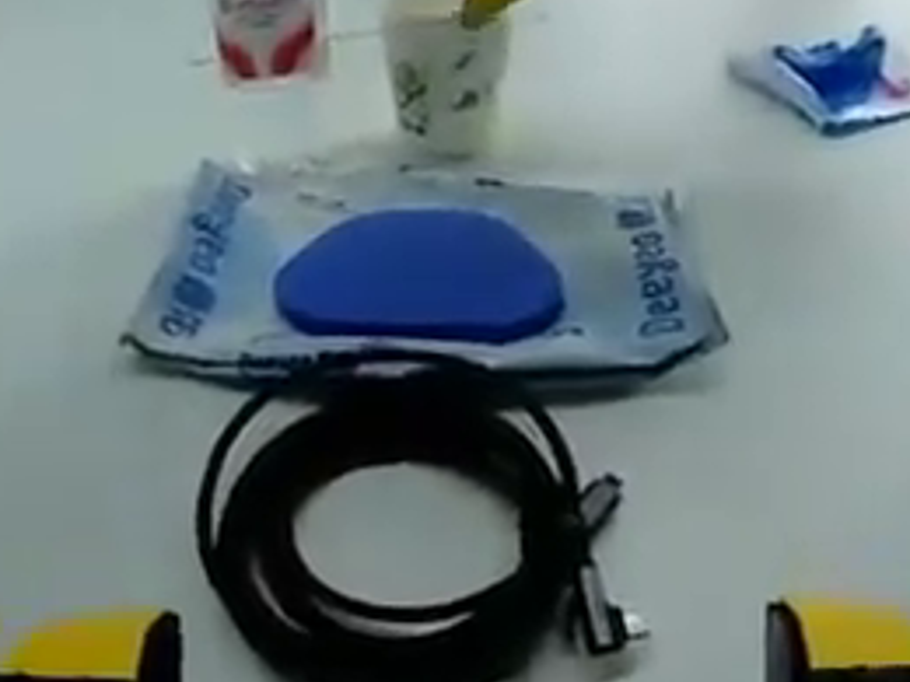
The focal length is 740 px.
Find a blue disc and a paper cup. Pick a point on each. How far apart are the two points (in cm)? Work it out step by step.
Blue disc: at (446, 278), depth ≈ 28.5 cm
Paper cup: at (446, 68), depth ≈ 34.3 cm
Difference across the image ≈ 10.2 cm
Depth difference = 34.3 − 28.5 = 5.8 cm
Total distance = √(difference across the image² + depth difference²) = √(10.2² + 5.8²) = 11.7 cm
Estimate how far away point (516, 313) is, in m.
0.271
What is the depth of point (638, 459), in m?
0.231
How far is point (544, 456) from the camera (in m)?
0.232
